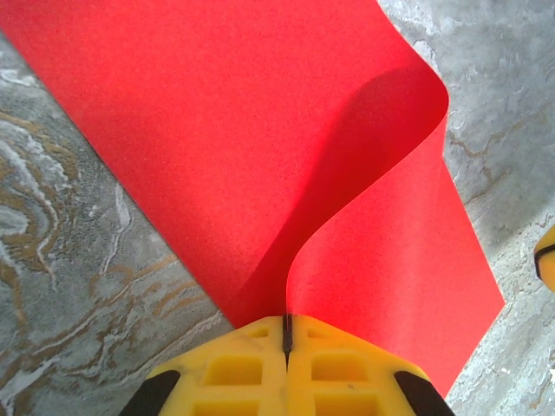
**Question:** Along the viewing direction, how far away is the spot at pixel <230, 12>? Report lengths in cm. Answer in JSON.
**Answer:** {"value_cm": 8.5}

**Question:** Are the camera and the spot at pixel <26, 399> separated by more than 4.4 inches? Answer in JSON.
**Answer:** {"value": false}

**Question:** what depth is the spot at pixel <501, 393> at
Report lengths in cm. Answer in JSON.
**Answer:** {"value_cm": 15.1}

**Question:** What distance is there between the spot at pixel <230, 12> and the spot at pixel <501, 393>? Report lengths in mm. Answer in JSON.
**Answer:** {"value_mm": 185}

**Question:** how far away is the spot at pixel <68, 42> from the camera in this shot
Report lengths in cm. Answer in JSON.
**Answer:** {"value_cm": 6.9}

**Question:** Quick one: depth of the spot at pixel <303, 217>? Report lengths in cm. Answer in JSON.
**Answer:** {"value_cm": 9.7}

